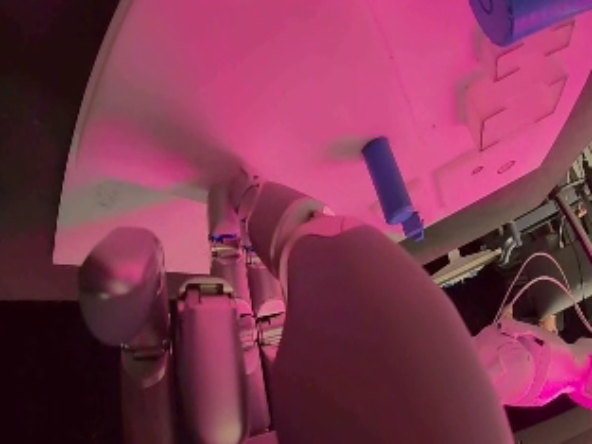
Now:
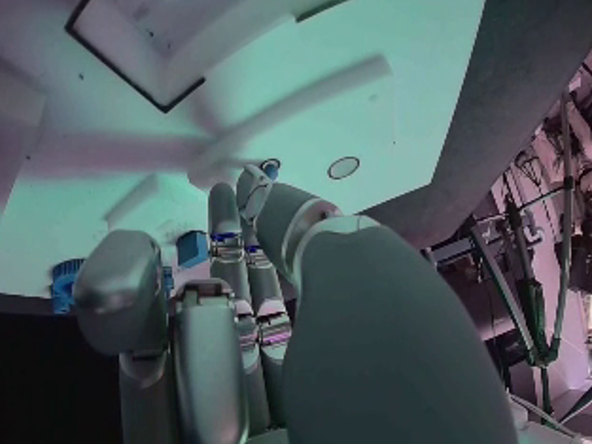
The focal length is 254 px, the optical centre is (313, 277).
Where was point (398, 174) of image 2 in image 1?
[524, 165]
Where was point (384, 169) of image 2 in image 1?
[520, 163]
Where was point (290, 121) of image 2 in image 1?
[498, 148]
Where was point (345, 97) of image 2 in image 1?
[522, 134]
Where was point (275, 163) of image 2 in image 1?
[480, 168]
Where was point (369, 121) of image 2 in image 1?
[525, 142]
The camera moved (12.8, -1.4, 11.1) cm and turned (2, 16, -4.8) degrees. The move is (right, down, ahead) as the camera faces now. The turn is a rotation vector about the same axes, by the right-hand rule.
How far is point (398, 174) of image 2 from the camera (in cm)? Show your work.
Match in image 1: (524, 165)
Lens distortion: too large to triangulate
Depth by eye ≈ 21.2 cm
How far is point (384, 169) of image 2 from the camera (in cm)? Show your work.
Match in image 1: (520, 163)
Lens distortion: too large to triangulate
Depth by eye ≈ 19.4 cm
